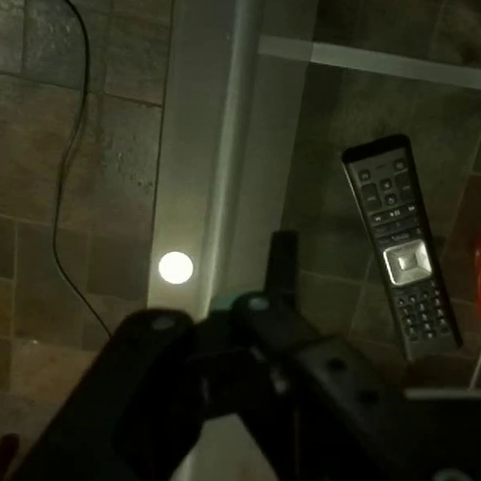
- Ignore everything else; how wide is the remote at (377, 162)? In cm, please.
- 4.4 cm
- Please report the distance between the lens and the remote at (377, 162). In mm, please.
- 437 mm
